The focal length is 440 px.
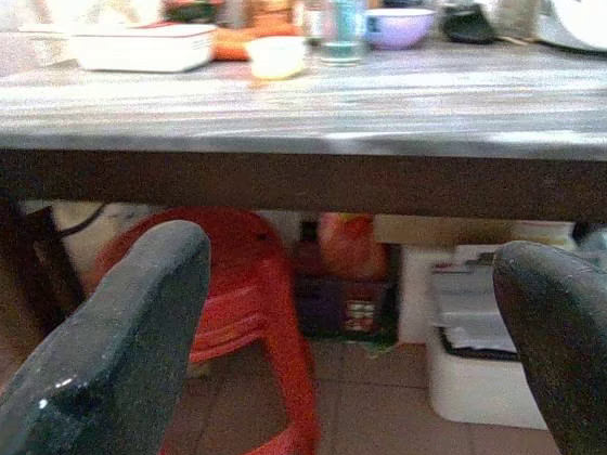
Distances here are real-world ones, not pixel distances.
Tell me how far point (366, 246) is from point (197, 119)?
64.3cm

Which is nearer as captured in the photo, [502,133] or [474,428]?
[502,133]

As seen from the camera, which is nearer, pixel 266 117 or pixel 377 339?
pixel 266 117

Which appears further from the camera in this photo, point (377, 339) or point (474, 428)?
point (377, 339)

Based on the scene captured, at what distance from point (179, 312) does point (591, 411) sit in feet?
0.230

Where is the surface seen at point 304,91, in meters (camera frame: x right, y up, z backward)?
(0.001, 0.161, -0.523)

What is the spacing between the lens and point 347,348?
1.095 m

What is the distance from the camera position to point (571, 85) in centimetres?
50.9

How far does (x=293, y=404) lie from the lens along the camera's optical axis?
2.514 ft

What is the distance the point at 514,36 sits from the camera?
2.738 ft

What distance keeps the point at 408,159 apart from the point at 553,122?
0.139m

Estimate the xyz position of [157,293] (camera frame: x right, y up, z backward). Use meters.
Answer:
(-0.023, -0.010, -0.072)

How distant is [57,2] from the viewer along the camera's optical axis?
0.947m

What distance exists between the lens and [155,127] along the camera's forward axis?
0.418 m

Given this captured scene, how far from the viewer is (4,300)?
0.621 metres

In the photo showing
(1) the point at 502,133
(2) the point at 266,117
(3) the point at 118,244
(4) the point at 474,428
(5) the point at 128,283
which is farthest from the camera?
(4) the point at 474,428

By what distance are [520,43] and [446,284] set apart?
1.597ft

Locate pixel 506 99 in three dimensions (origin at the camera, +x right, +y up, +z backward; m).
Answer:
(0.220, 0.139, -0.463)

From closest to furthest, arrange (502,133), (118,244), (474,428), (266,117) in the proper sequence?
(502,133)
(266,117)
(118,244)
(474,428)

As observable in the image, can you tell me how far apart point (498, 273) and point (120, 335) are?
0.079 meters

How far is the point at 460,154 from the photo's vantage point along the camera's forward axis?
0.366 meters

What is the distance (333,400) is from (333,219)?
1.329 ft

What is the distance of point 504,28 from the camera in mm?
847
